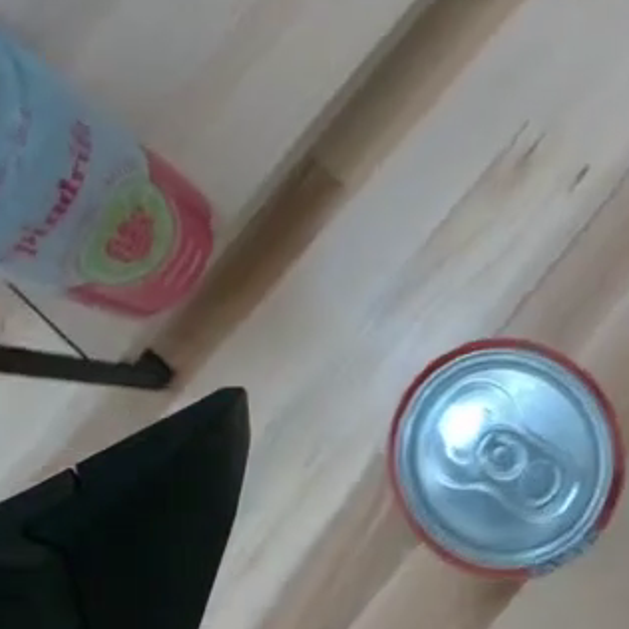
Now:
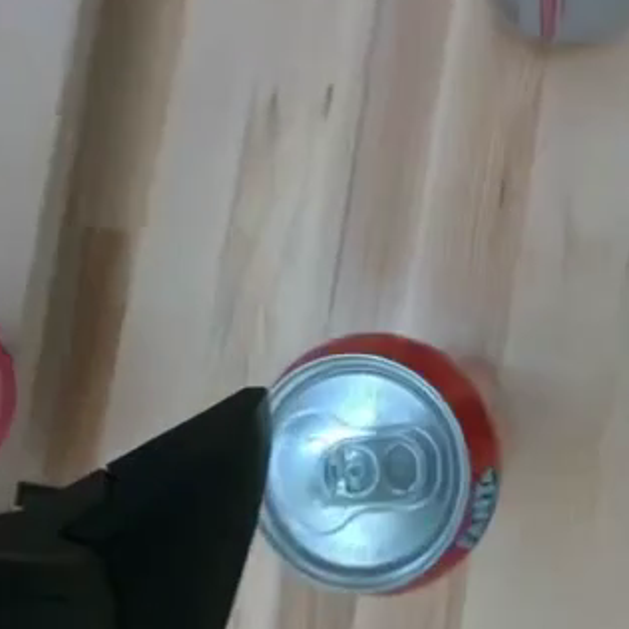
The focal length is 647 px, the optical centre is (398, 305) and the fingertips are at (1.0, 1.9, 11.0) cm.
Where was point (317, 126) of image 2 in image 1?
[558, 194]
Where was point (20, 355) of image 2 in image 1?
[216, 245]
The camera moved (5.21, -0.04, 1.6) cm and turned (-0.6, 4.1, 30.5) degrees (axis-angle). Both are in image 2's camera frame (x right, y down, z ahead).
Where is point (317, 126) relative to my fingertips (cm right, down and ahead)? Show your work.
Match in image 1: (558, 194)
Lens distortion: small
With the camera's turn undone = (558, 194) rotated by (0.6, -4.1, -30.5) degrees = (433, 135)
Parallax in x = 433 − 317 = 116 px
Pixels from centre = 433 − 398 = 35 px
Depth = (focal length × move right − pixels from centre × move ahead) ÷ parallax = (647 × 5.21 − 35 × 1.6) ÷ 116 = (3370.87 − 56) ÷ 116 = 3314.87 ÷ 116 = 28.6 cm
Right of the camera = (x − centre x) × depth ÷ focal length = (317 − 398) × 28.6 ÷ 647 = -3.6 cm
Down from the camera = (y − centre y) × depth ÷ focal length = (126 − 305) × 28.6 ÷ 647 = -7.9 cm
Offset = (right, down, depth) − fingertips = (-3.6, -7.9, 28.6) − (1.0, 1.9, 11.0) = (-4.6, -9.8, 17.6) cm
Would the fingertips close on that exact spot? no
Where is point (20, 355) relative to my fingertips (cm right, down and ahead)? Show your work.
Match in image 1: (216, 245)
Lens distortion: small
With the camera's turn undone = (216, 245) rotated by (0.6, -4.1, -30.5) degrees = (160, 352)
Parallax in x = 160 − 20 = 140 px
Pixels from centre = 160 − 398 = -238 px
Depth = (focal length × move right − pixels from centre × move ahead) ÷ parallax = (647 × 5.21 − (-238) × 1.6) ÷ 140 = (3370.87 − (-380.8)) ÷ 140 = 3751.67 ÷ 140 = 26.8 cm
Right of the camera = (x − centre x) × depth ÷ focal length = (20 − 398) × 26.8 ÷ 647 = -15.7 cm
Down from the camera = (y − centre y) × depth ÷ focal length = (355 − 305) × 26.8 ÷ 647 = 2.1 cm
Offset = (right, down, depth) − fingertips = (-15.7, 2.1, 26.8) − (1.0, 1.9, 11.0) = (-16.7, 0.2, 15.8) cm
Would the fingertips close on that exact spot? no
